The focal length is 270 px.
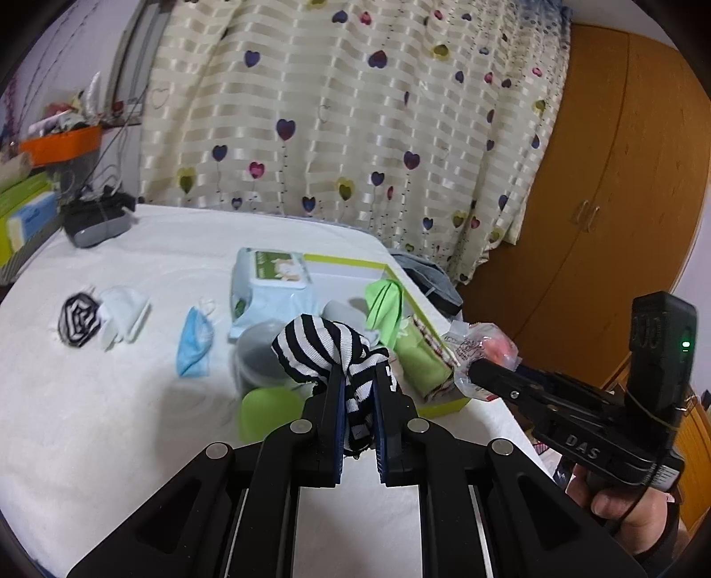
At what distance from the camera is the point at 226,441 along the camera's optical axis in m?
0.19

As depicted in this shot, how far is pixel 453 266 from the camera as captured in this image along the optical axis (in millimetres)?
1120

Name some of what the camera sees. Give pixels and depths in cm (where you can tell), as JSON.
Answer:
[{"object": "black-and-white striped cloth", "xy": [320, 349], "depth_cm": 12.1}, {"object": "white table", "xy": [110, 423]}]

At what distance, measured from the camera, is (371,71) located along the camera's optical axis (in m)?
0.57

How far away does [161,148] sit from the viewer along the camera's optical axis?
462 millimetres

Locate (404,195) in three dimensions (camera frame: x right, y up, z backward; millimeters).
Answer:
(176, 378, -920)

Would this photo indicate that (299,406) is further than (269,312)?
No

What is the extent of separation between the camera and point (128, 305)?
0.22 meters

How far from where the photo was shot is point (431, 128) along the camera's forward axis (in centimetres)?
75.2

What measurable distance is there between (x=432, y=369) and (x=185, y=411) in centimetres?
25.7

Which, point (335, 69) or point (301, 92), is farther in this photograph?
point (301, 92)

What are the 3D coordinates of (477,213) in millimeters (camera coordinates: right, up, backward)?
(475, 343, -957)

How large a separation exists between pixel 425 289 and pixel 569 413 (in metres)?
0.69

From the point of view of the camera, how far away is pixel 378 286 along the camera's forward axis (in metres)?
0.35

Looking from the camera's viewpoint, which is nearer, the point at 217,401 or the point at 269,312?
the point at 217,401

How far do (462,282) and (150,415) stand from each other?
1.22 m

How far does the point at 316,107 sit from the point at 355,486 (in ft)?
2.52

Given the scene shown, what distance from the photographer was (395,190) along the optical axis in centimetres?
88.3
